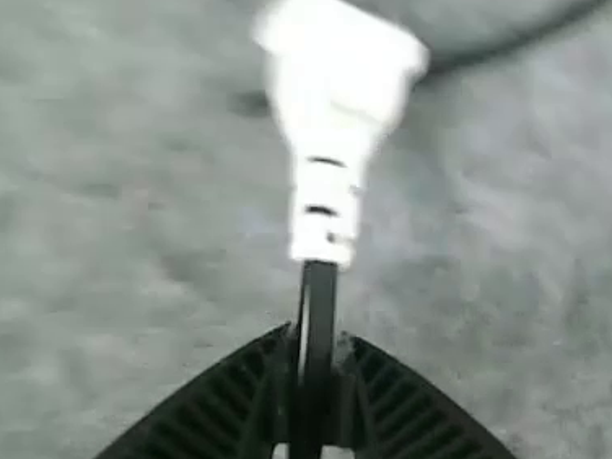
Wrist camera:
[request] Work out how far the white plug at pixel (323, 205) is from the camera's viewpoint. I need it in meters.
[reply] 0.109 m
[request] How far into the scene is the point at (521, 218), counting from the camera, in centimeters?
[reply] 14.4 cm
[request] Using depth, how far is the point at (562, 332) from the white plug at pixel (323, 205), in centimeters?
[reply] 7.5 cm
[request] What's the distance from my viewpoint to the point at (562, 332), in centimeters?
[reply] 15.4 cm
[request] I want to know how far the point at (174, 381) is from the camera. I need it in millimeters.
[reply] 160 mm
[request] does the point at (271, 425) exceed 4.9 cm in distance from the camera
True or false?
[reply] true
